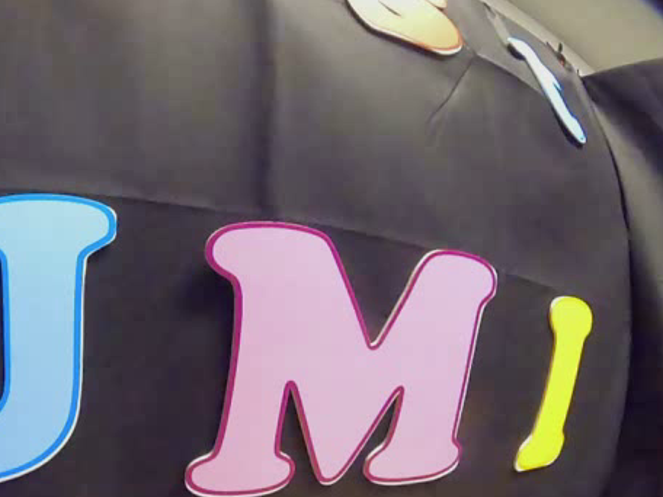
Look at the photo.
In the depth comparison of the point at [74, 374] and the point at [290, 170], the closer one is the point at [74, 374].
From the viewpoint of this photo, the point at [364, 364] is 47.8 cm away.
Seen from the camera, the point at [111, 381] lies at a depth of 35.8 cm.
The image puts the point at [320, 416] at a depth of 45.4 cm.
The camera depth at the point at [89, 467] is 34.1 cm.
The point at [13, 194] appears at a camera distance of 32.8 cm.
